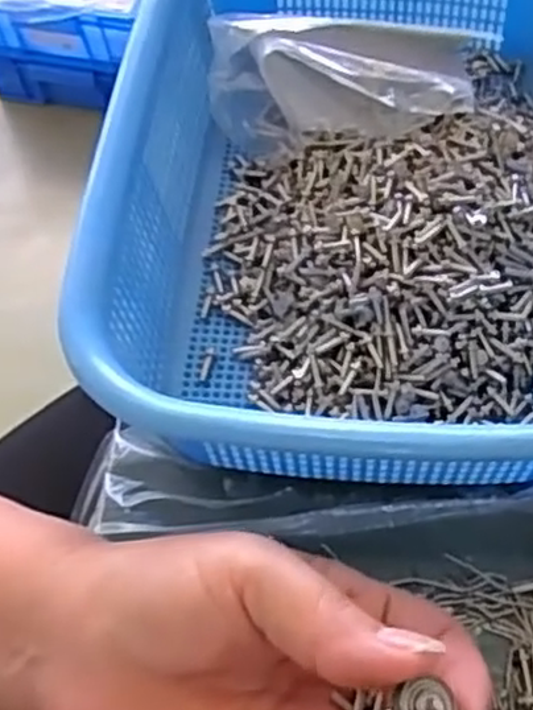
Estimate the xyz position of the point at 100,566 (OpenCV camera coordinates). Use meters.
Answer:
(-0.048, 0.064, 0.270)

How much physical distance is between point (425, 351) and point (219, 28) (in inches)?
6.63

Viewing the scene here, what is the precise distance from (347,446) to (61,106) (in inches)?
59.17

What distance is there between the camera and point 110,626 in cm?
25.4

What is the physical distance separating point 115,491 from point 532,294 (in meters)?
0.181

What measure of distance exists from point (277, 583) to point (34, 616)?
7.8 cm

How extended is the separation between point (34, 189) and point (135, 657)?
4.465 feet

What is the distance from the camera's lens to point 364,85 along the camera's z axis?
0.363m

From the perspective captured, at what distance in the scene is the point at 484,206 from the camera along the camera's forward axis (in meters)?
0.346

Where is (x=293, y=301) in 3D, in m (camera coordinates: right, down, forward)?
(0.013, -0.022, 0.357)

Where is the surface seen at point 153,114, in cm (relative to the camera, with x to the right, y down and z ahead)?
(-4.5, -10.0, 37.0)

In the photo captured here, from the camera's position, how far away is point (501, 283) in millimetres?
338

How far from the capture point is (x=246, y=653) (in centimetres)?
26.1

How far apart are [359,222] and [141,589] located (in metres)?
0.170

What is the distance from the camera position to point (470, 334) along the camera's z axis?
0.331 metres

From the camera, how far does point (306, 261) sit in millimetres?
353

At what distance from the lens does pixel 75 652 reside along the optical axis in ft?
0.851

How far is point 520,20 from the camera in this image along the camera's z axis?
16.92 inches
